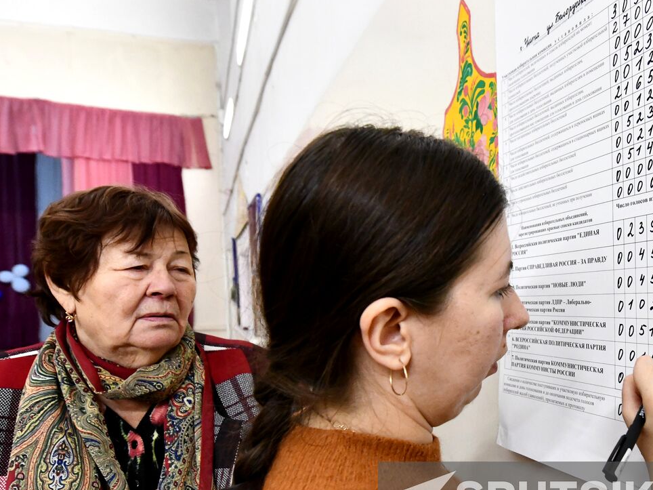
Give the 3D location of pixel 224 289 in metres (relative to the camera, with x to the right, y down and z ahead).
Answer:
(-1.12, 0.50, 5.94)

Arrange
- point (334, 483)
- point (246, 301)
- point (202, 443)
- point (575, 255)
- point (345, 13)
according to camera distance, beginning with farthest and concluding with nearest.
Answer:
point (246, 301) > point (345, 13) > point (202, 443) > point (575, 255) > point (334, 483)

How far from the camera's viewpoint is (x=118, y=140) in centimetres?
529

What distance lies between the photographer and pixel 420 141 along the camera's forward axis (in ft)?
2.05

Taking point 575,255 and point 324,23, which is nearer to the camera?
point 575,255

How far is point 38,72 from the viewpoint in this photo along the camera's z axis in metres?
5.26

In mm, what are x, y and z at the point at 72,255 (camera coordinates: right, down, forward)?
(-623, 27, 1341)

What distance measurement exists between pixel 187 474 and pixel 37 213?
5.22 meters

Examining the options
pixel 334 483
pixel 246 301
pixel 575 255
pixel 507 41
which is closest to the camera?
pixel 334 483

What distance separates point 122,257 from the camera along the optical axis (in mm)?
1340

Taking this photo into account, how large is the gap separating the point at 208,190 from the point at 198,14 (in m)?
1.75

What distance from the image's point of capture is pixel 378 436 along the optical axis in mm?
584

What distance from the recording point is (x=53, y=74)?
17.4ft

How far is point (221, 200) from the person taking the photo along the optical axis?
574 cm

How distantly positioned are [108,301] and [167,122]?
4.47 meters

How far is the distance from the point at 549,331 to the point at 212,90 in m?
5.44

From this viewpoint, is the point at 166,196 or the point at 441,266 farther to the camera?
the point at 166,196

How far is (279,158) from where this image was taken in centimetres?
234

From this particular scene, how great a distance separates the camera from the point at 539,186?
0.79 metres

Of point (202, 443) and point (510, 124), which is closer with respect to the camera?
point (510, 124)

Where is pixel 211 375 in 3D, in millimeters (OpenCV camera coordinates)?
(-302, 344, 1400)

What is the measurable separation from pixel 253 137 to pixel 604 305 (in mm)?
2792

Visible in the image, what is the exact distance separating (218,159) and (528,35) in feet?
16.8
